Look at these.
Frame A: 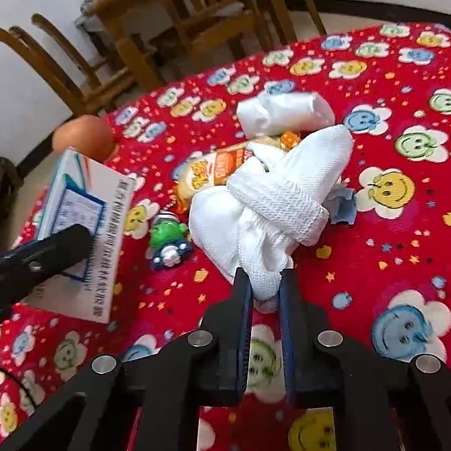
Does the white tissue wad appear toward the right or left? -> right
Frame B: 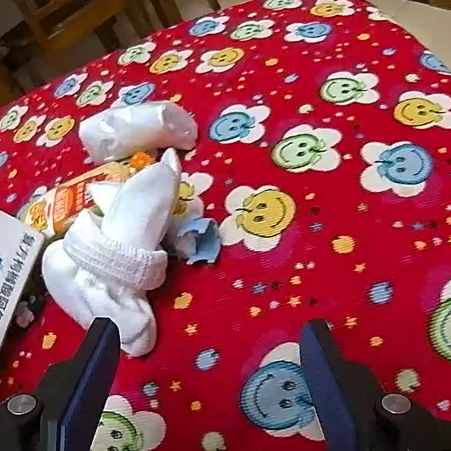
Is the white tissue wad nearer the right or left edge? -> left
